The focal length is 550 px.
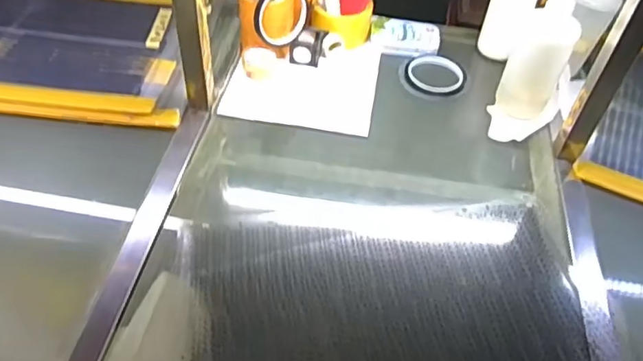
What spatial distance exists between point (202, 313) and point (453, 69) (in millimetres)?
538

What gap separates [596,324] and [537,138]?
294mm

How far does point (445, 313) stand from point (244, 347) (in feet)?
0.696

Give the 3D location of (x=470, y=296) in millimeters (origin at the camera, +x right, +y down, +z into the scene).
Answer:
(161, 126, 593)

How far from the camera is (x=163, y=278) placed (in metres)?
0.595

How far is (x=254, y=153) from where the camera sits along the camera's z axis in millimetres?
726

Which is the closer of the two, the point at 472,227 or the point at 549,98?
the point at 472,227

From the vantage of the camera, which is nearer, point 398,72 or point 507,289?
point 507,289

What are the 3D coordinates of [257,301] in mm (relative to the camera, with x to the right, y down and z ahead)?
(-68, 128, 576)

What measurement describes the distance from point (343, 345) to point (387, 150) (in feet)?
0.939

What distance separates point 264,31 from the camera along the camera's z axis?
807 millimetres

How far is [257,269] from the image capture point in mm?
602

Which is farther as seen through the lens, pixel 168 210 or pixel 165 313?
pixel 168 210

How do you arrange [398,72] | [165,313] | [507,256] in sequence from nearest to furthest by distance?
[165,313], [507,256], [398,72]

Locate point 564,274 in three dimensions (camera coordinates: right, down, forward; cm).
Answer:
(27.3, 10.5, 61.5)

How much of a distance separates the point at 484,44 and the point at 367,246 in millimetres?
456

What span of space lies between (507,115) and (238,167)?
0.400 metres

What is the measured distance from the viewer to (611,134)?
93.9 cm

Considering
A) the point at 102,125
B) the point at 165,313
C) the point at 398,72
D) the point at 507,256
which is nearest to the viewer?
the point at 165,313

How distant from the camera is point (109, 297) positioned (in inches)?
22.41

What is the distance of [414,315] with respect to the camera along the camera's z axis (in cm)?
57.4

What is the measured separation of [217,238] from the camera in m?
0.627

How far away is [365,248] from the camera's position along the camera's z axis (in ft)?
2.069
